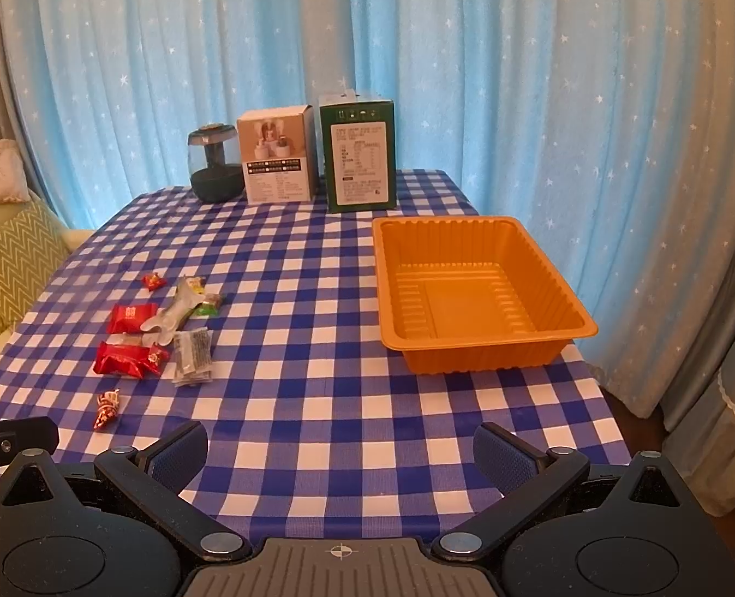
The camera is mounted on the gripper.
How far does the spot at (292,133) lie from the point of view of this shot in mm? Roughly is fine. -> 736 millimetres.
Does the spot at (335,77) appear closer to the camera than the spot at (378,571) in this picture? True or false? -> False.
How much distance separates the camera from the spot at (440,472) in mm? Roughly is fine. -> 314 millimetres.
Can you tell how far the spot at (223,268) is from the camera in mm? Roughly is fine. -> 602 millimetres.
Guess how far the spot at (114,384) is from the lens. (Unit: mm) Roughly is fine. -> 400 millimetres.
